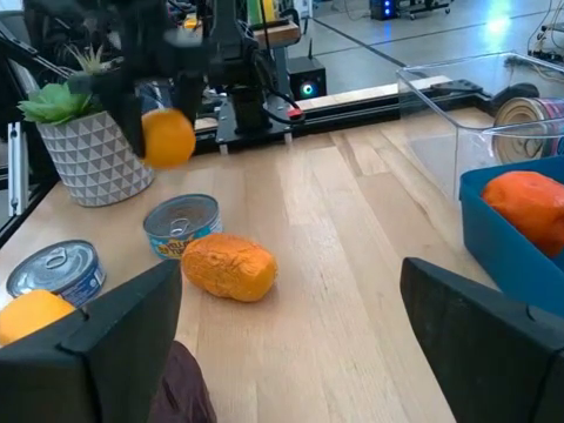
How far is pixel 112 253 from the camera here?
1.419 feet

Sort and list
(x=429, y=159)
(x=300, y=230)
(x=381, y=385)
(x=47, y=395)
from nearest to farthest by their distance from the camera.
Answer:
(x=47, y=395), (x=381, y=385), (x=300, y=230), (x=429, y=159)

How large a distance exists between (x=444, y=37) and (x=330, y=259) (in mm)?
4709

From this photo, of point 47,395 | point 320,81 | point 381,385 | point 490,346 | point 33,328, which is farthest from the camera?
point 320,81

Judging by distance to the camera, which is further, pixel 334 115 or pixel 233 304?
pixel 334 115

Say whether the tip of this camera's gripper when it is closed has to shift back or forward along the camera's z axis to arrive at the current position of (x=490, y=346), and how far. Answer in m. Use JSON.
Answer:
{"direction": "back", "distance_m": 0.035}

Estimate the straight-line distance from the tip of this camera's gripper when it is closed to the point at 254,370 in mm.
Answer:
198

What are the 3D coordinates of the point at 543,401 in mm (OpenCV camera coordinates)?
(42, 31, 64)

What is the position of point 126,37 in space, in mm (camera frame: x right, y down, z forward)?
(-140, -157, 333)

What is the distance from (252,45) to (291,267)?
14.28 inches

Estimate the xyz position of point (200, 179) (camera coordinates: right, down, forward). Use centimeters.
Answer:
(-12.1, -4.8, 55.9)

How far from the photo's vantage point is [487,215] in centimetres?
30.7

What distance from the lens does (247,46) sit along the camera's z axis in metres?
0.560

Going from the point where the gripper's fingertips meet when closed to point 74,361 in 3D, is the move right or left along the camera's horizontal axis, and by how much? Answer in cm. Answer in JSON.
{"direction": "left", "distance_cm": 3.5}

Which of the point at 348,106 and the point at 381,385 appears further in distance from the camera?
the point at 348,106

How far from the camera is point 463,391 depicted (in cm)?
8.3

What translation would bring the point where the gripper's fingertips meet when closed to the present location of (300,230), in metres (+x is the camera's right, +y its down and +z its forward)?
(0.015, 0.003, 0.308)

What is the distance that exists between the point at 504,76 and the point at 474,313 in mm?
634

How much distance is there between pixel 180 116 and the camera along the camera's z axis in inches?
16.43

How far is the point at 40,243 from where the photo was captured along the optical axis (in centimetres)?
47.4

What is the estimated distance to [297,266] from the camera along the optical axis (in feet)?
1.214

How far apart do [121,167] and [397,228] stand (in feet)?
1.201

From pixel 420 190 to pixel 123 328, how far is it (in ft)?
1.410

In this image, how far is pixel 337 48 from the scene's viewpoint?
15.151 ft

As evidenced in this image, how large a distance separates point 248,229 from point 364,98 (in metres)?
0.423

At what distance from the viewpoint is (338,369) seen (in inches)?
10.73
